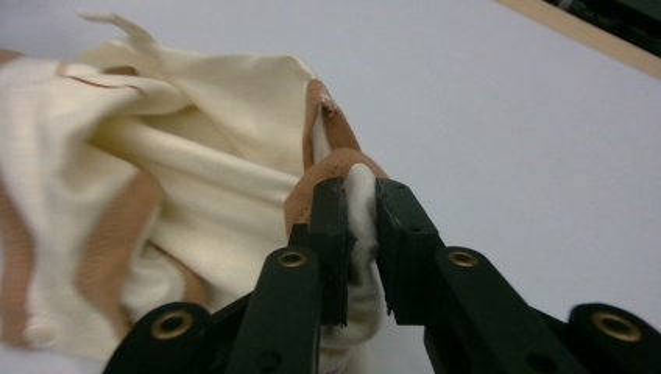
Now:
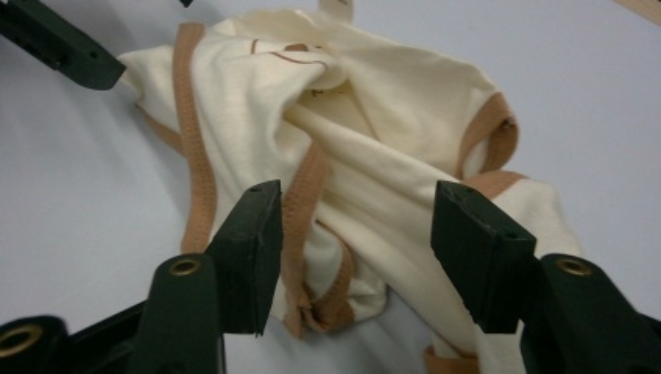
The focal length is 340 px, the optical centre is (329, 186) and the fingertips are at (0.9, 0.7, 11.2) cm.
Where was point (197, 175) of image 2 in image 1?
[4, 221]
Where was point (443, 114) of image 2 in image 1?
[291, 120]
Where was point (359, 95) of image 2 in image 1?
[210, 119]
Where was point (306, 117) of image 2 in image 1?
[140, 146]
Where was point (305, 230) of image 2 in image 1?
[121, 274]
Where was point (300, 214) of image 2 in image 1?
[111, 257]
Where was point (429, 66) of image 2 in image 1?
[250, 70]
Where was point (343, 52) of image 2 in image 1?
[175, 74]
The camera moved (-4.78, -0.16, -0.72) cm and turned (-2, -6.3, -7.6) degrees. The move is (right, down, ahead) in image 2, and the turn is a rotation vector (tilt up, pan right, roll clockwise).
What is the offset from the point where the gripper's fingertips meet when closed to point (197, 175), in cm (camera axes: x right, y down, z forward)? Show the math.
Match in image 1: (4, 221)
Lens distortion: small
Without the rotation = (4, 221) rotated by (2, 6.3, 7.6) degrees = (68, 169)
Shift in x = 68 - 197 = -129 px
Pixels from centre = 68 - 329 = -261 px
Depth = (focal length * move right - pixels from centre * move ahead) / shift = (340 * (-4.78) - (-261) * (-0.72)) / (-129) = (-1625.2 - 187.92) / (-129) = -1813.12 / (-129) = 14.1 cm
Right of the camera = (x - centre x) * depth / focal length = (197 - 329) * 14.1 / 340 = -5.5 cm
Down from the camera = (y - centre y) * depth / focal length = (175 - 186) * 14.1 / 340 = -0.5 cm
From the fingertips = (right, down, depth) - fingertips = (-5.5, -0.5, 14.1) - (0.9, 0.7, 11.2) = (-6.4, -1.2, 2.9) cm
Between the fingers? no
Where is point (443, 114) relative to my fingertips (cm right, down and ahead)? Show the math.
Match in image 1: (291, 120)
Lens distortion: small
Without the rotation = (291, 120) rotated by (2, 6.3, 7.6) degrees = (338, 106)
Shift in x = 338 - 443 = -105 px
Pixels from centre = 338 - 329 = 9 px
Depth = (focal length * move right - pixels from centre * move ahead) / shift = (340 * (-4.78) - 9 * (-0.72)) / (-105) = (-1625.2 - (-6.48)) / (-105) = -1618.72 / (-105) = 15.4 cm
Right of the camera = (x - centre x) * depth / focal length = (443 - 329) * 15.4 / 340 = 5.2 cm
Down from the camera = (y - centre y) * depth / focal length = (114 - 186) * 15.4 / 340 = -3.3 cm
From the fingertips = (right, down, depth) - fingertips = (5.2, -3.3, 15.4) - (0.9, 0.7, 11.2) = (4.3, -4.0, 4.2) cm
Between the fingers? no
